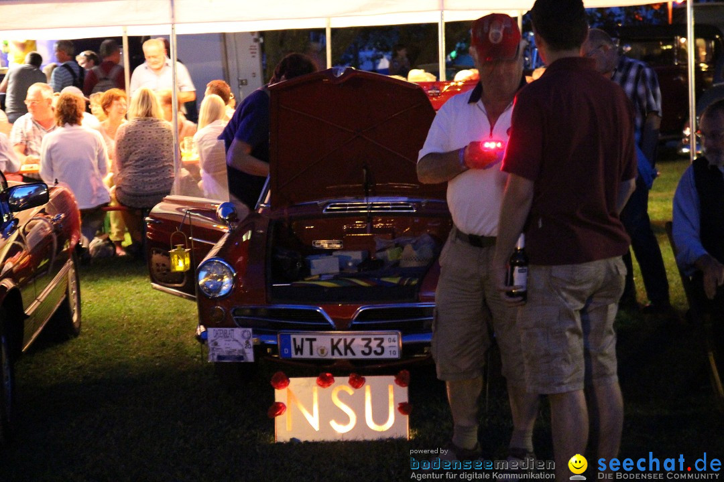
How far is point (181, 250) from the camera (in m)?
6.21
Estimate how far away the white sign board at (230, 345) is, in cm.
468.0
